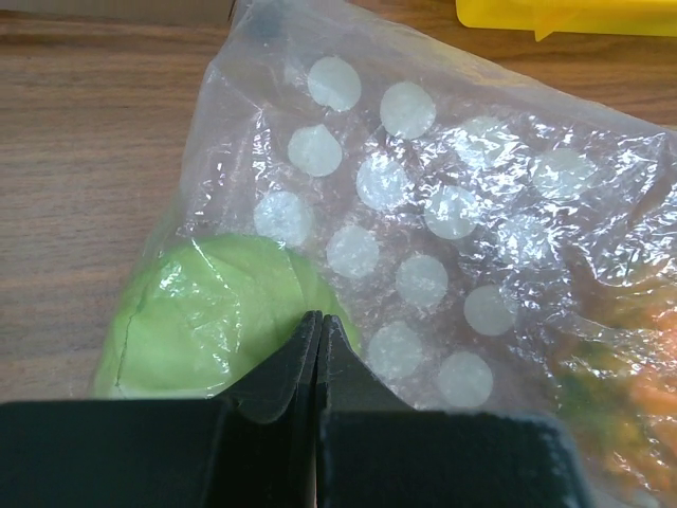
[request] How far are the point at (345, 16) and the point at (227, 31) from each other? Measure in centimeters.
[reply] Straight line: 6.2 cm.
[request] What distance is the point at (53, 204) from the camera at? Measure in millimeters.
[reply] Close to 185 mm.
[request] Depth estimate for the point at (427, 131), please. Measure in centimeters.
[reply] Its depth is about 21.4 cm.
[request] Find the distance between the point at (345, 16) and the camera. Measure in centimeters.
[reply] About 21.8 cm from the camera.
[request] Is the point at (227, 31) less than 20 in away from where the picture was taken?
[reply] yes
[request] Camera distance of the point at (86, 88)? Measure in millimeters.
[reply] 188 mm from the camera.
